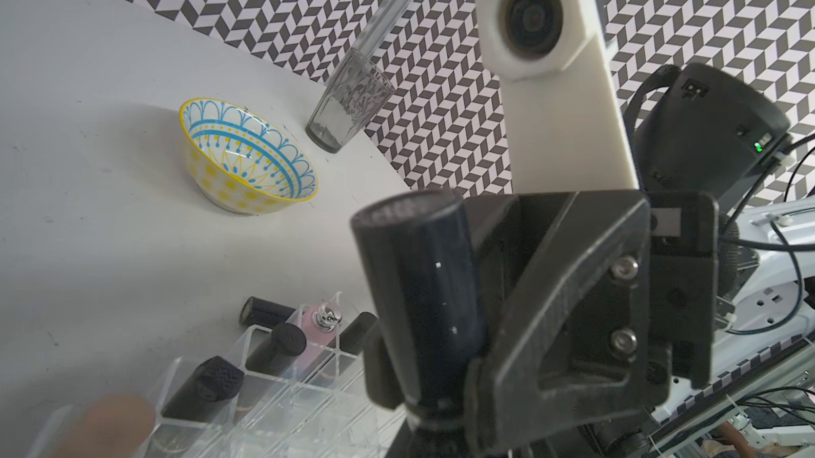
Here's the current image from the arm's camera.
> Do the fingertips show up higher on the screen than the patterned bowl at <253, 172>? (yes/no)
No
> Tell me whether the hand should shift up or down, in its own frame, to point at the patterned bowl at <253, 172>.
Down
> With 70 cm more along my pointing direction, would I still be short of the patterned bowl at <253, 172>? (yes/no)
No
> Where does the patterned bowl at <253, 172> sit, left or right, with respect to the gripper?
Left
